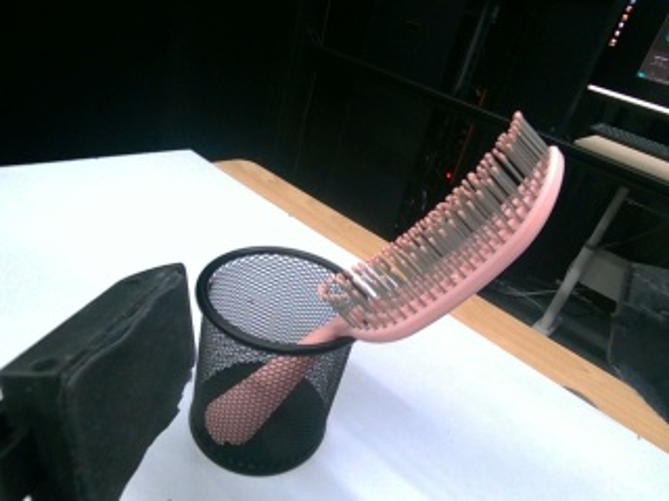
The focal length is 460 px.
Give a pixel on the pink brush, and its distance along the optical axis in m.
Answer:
(423, 272), 0.186 m

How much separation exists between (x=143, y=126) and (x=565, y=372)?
3.987ft

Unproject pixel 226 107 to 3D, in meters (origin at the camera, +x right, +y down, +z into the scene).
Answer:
(-0.325, -0.438, 1.409)

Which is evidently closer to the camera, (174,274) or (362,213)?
(174,274)

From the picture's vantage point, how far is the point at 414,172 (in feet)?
5.32

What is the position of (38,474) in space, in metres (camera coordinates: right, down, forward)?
(-0.038, 0.029, 0.061)

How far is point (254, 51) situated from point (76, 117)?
1.735 ft

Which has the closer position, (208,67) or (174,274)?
(174,274)

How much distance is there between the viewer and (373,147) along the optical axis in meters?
1.60

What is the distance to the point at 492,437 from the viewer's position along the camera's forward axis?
312 mm

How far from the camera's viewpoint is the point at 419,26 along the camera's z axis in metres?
1.38

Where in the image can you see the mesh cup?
[270,362]

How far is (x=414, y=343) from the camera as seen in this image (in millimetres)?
384

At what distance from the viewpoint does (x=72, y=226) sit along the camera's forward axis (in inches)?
16.43

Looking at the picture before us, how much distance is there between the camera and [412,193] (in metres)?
1.75

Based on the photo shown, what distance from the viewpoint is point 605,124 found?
1320 mm

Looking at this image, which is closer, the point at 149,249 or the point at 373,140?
the point at 149,249

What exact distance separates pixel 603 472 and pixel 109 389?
1.162 feet

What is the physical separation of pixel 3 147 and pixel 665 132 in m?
1.76
